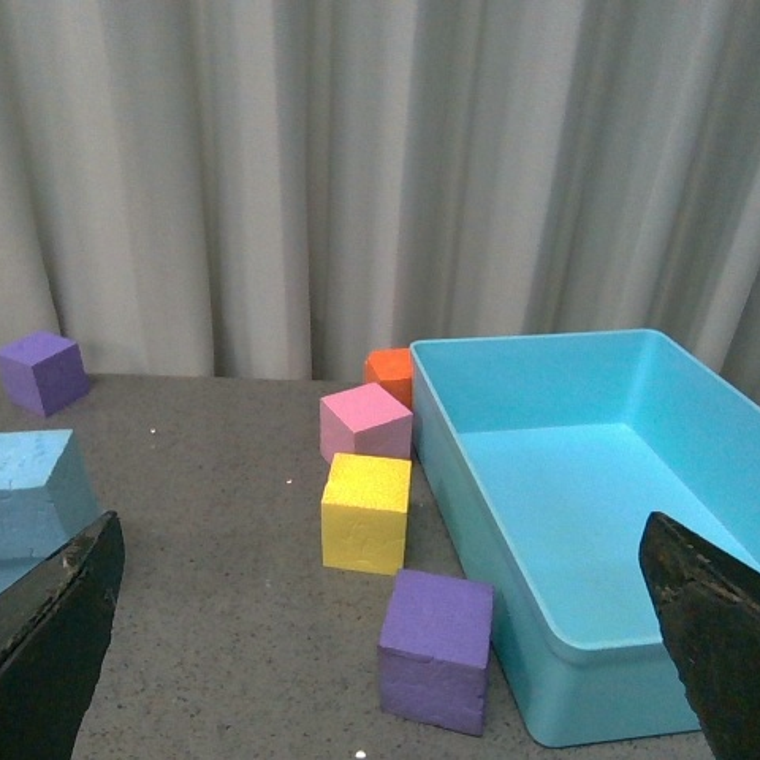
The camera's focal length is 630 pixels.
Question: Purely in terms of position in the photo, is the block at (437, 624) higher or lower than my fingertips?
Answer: Lower

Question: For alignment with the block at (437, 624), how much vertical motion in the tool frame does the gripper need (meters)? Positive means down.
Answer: +0.22

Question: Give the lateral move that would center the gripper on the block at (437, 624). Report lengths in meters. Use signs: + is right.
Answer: +0.06

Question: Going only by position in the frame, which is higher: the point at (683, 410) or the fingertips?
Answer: The point at (683, 410)

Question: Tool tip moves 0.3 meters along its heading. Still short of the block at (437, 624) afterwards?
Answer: No

